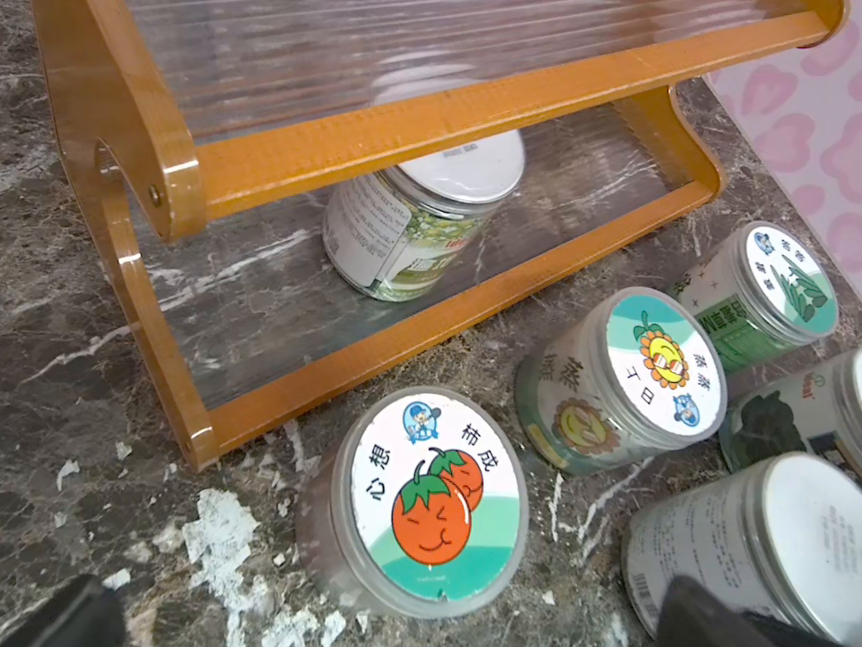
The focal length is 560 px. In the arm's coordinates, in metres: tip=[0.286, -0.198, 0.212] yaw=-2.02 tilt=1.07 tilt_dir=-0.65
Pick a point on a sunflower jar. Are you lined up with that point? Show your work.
Sunflower jar: at (619, 390)
Going straight down, the gripper lands at: (237, 645)
Gap right in the picture ≈ 0.168 m
Gap up in the picture ≈ 0.103 m
Picture right, in the arm's axes = (cos(yaw), sin(yaw)) = (cos(-2.02), sin(-2.02)) = (-0.434, -0.901)
Picture up, in the arm's axes = (-sin(yaw), cos(yaw)) = (0.901, -0.434)
Move = gap right × picture right + gap up × picture up = 0.168 × (-0.434, -0.901) + 0.103 × (0.901, -0.434) = (0.020, -0.196) m
Target = tip + move = (0.286, -0.198) + (0.020, -0.196) = (0.306, -0.394) m
Length of the move = √(0.020² + (-0.196)²) = 0.197 m
Lined up (within 0.02 m)? 0.197 ≥ 0.02, so no
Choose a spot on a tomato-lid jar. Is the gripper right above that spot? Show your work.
Tomato-lid jar: at (414, 502)
Going straight down, the gripper lands at: (237, 645)
Gap right in the picture ≈ 0.052 m
Gap up in the picture ≈ 0.043 m
Picture right, in the arm's axes = (cos(yaw), sin(yaw)) = (cos(-2.02), sin(-2.02)) = (-0.434, -0.901)
Picture up, in the arm's axes = (-sin(yaw), cos(yaw)) = (0.901, -0.434)
Move = gap right × picture right + gap up × picture up = 0.052 × (-0.434, -0.901) + 0.043 × (0.901, -0.434) = (0.016, -0.066) m
Target = tip + move = (0.286, -0.198) + (0.016, -0.066) = (0.302, -0.264) m
Length of the move = √(0.016² + (-0.066)²) = 0.068 m
Lined up (within 0.02 m)? 0.068 ≥ 0.02, so no
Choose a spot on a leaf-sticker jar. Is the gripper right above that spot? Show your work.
Leaf-sticker jar: at (758, 294)
Going straight down, the gripper lands at: (237, 645)
Gap right in the picture ≈ 0.298 m
Gap up in the picture ≈ 0.181 m
Picture right, in the arm's axes = (cos(yaw), sin(yaw)) = (cos(-2.02), sin(-2.02)) = (-0.434, -0.901)
Picture up, in the arm's axes = (-sin(yaw), cos(yaw)) = (0.901, -0.434)
Move = gap right × picture right + gap up × picture up = 0.298 × (-0.434, -0.901) + 0.181 × (0.901, -0.434) = (0.034, -0.347) m
Target = tip + move = (0.286, -0.198) + (0.034, -0.347) = (0.320, -0.545) m
Length of the move = √(0.034² + (-0.347)²) = 0.349 m
Lined up (within 0.02 m)? 0.349 ≥ 0.02, so no
